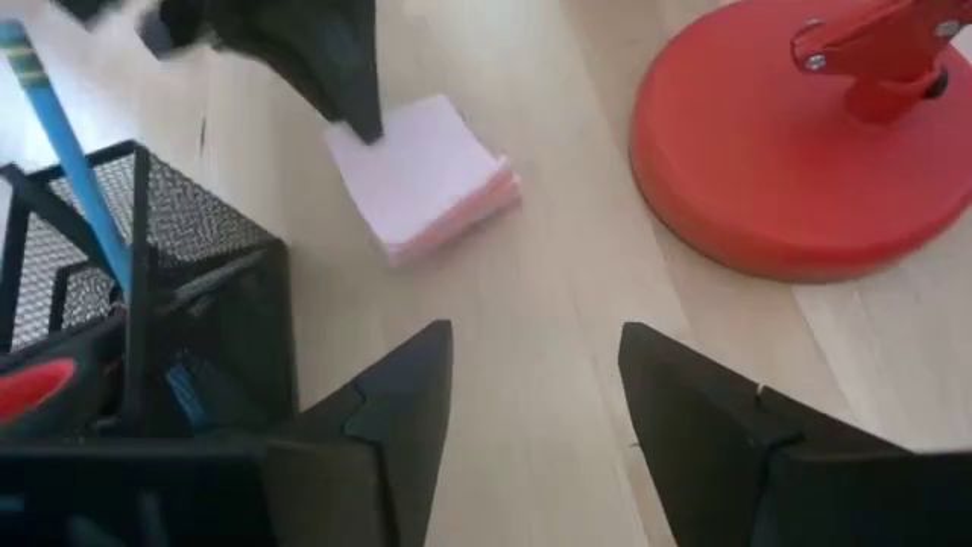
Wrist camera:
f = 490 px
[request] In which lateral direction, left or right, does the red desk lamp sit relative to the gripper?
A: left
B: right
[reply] B
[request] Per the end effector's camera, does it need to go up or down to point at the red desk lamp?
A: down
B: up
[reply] B
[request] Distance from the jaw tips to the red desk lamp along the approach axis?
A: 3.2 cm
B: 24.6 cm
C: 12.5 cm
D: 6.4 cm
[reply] C
